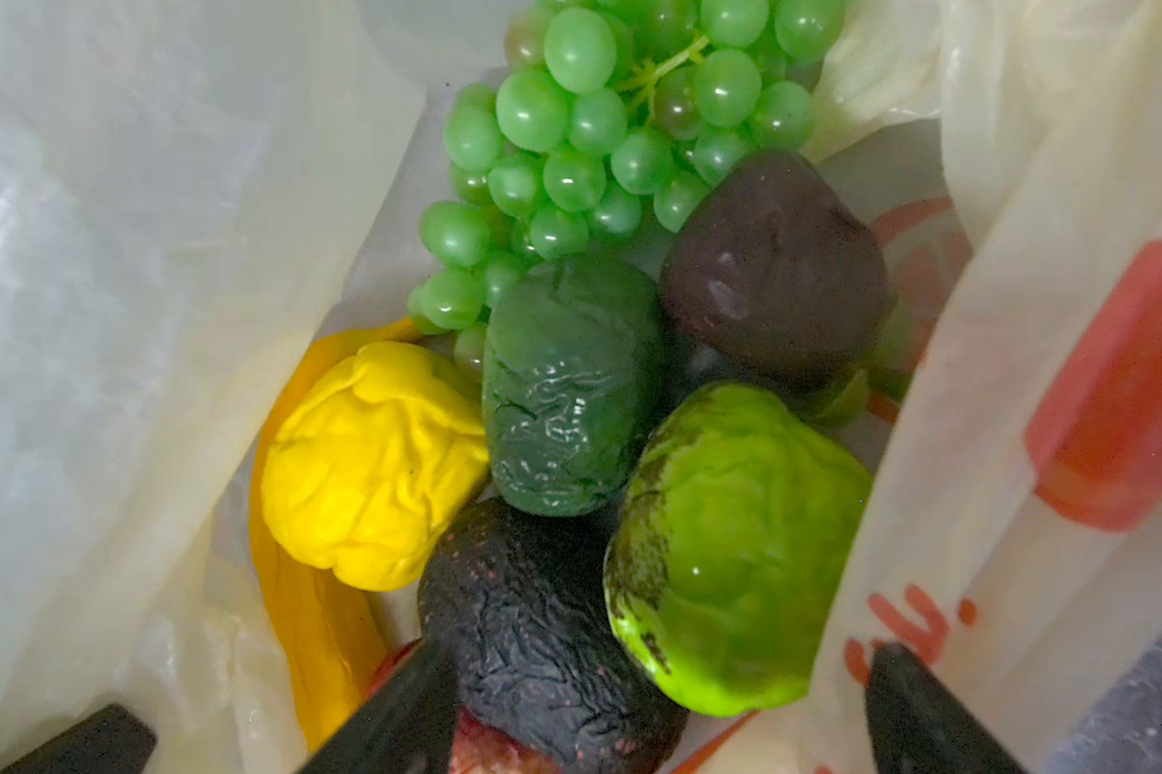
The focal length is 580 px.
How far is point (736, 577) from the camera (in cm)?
11.7
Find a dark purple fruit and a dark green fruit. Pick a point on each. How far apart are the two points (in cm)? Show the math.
Dark purple fruit: pixel (777, 272), depth ≈ 13.4 cm
Dark green fruit: pixel (554, 683), depth ≈ 15.0 cm
Gap across the image ≈ 11.3 cm
Depth gap = 15.0 − 13.4 = 1.6 cm
Straight-line distance = √(gap across the image² + depth gap²) = √(11.3² + 1.6²) = 11.4 cm
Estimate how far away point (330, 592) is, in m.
0.199
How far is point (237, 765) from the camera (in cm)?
17.0
